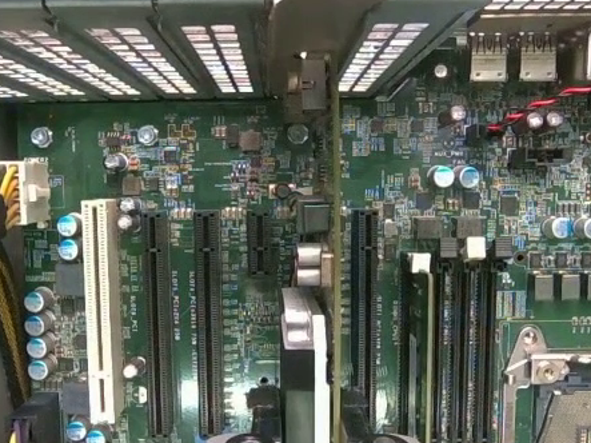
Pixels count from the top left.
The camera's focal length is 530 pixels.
**distance camera the motherboard seen at (x=215, y=154)
Report lengths in centimetres. No need to be exact.**
21 centimeters.

**What's the range from the camera to the gpu seen at (x=303, y=360), in centimetres? No need to be exact.**
13 centimeters.

**Say the depth of point (x=135, y=216). Report lengths in centimetres. No need to be exact.**
20 centimeters.

**How far back from the lens is point (x=103, y=27), in centimetres? No need to be exact.**
11 centimeters.

**Point (x=44, y=0) is how far from the camera, in centimetres? No need to be exact.**
10 centimeters.

